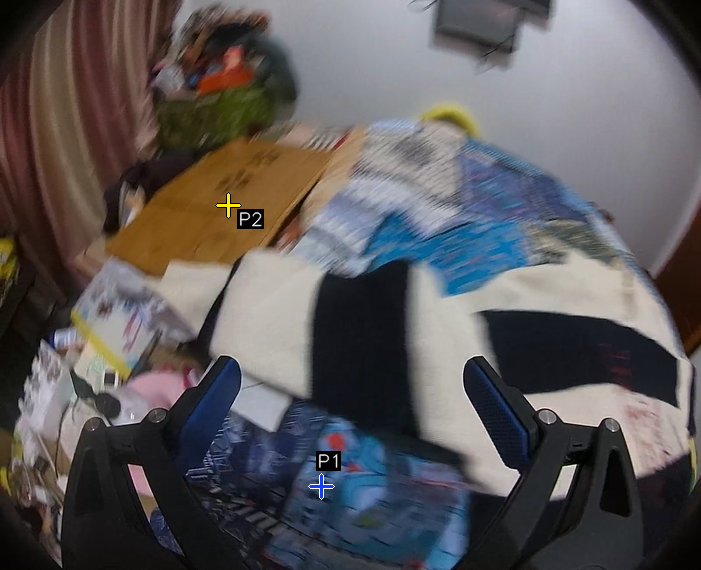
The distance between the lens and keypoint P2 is 17.4 in.
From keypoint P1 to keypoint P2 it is 18.0 in.
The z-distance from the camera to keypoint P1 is 5.9 in.
